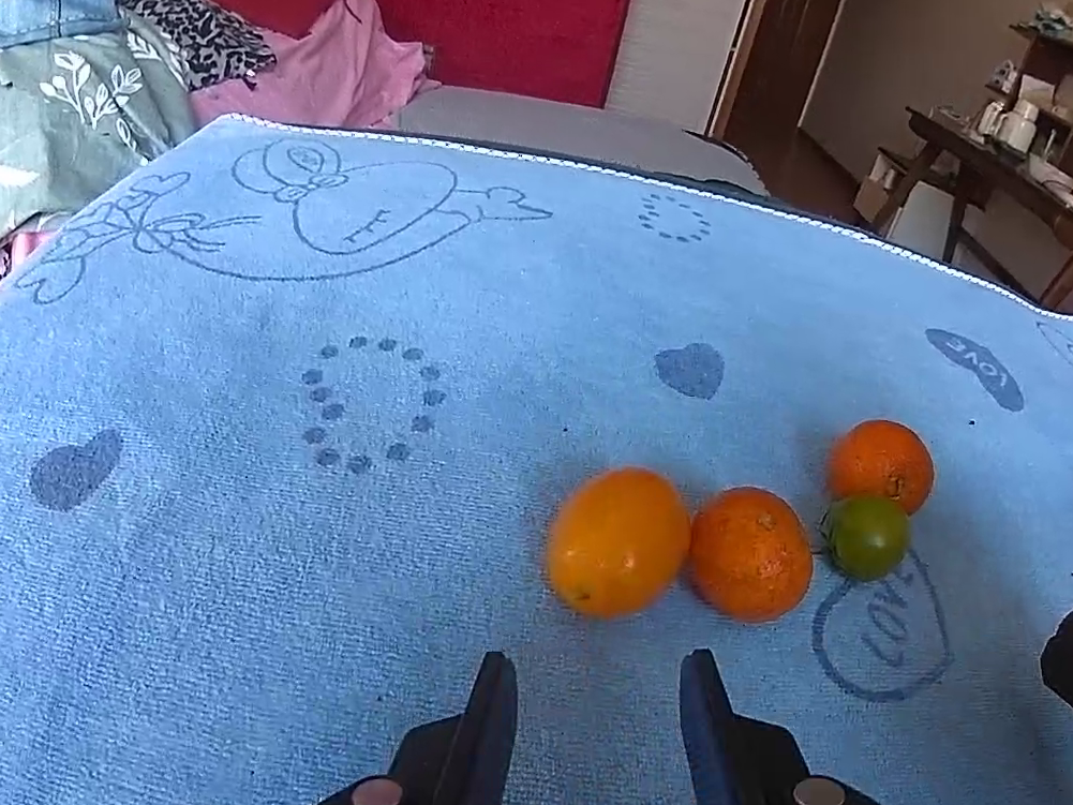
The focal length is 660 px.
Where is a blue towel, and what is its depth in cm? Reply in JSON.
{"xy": [208, 517], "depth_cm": 16.8}
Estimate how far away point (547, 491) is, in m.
0.206
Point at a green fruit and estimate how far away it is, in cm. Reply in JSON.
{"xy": [863, 526], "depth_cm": 20.3}
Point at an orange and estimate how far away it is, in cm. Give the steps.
Pixel: (619, 532)
Edges: (561, 597), (672, 487)
Size in pixels = sqrt((672 - 561)**2 + (597 - 487)**2) = 156 px
Physical size ~ 4.2 cm
Distance from the camera = focal length * physical size / size in pixels = 660 * 4.2 / 156 = 17.8 cm
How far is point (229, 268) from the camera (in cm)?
24.2
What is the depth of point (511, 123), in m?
1.624
